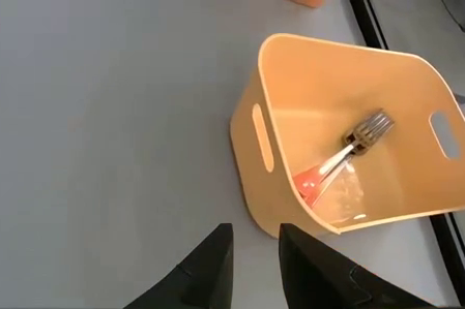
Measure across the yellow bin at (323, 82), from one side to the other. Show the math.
Actual size ≈ 16.1 cm
Edge pixels: (339, 44), (374, 224)
Apparent size = √((374 − 339)² + (224 − 44)²) = 183 px
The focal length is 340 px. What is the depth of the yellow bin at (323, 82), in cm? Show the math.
Depth = focal length × actual size ÷ apparent size = 340 × 16.1 ÷ 183 = 29.9 cm
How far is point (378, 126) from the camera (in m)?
0.334
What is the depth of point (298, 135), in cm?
31.4
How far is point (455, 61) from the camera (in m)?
2.385
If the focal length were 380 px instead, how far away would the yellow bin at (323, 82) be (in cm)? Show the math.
Depth = focal length × actual size ÷ apparent size = 380 × 16.1 ÷ 183 = 33.4 cm
